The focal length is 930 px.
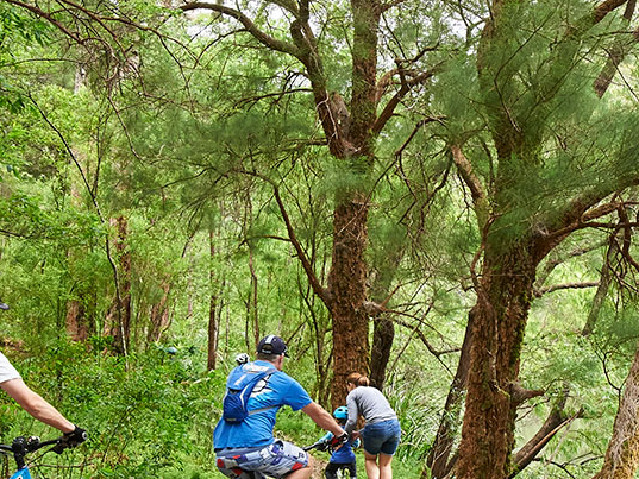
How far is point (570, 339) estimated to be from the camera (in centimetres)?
941

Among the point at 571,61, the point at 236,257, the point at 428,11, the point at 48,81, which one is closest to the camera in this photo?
the point at 571,61

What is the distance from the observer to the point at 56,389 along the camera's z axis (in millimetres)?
7154

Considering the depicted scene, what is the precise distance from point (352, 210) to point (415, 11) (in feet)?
6.25

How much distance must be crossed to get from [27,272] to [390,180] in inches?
232

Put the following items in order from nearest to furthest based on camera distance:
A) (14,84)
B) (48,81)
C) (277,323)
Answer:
(14,84) → (48,81) → (277,323)

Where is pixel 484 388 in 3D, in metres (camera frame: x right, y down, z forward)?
(1.23, 1.10, 6.74)

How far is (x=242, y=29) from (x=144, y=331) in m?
6.89

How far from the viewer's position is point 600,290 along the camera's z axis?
25.2ft

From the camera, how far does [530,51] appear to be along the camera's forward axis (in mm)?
5750

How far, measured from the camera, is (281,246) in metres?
15.9

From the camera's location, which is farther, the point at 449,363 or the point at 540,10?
the point at 449,363

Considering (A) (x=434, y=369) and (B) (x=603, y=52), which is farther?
(A) (x=434, y=369)

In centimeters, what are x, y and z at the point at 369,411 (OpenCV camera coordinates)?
(46, 158, 844)

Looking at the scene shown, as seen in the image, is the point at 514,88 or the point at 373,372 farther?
the point at 373,372

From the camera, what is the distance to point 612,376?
28.9 ft

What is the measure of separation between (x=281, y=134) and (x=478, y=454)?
3.76m

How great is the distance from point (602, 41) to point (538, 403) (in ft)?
11.8

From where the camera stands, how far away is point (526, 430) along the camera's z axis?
20.6 meters

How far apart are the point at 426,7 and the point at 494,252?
123 inches

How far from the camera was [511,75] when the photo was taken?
19.0 ft

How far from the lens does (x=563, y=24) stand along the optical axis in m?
5.83

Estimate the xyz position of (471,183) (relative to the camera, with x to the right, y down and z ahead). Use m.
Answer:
(1.15, -0.42, 6.92)
